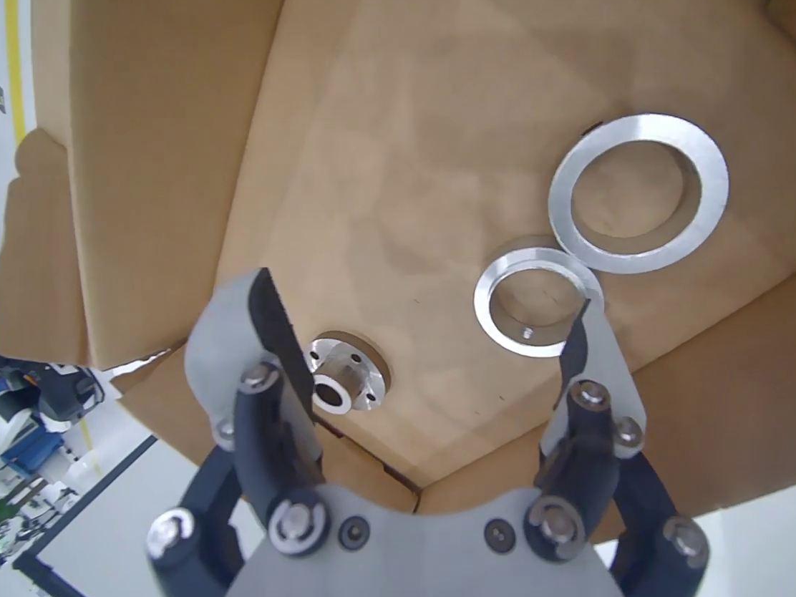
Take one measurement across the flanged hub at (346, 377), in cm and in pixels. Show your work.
Actual size ≈ 4.0 cm
Edge pixels: (346, 341), (346, 413)
Size in the image = 413 - 341 = 72 px
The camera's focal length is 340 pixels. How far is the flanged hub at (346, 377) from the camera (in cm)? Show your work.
Distance = focal length × actual size / size in the image = 340 × 4.0 / 72 = 18.9 cm
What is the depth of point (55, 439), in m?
3.483
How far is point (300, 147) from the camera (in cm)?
14.8
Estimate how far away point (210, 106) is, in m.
0.129
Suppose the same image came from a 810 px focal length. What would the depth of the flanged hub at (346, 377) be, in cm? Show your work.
Distance = focal length × actual size / size in the image = 810 × 4.0 / 72 = 45.0 cm
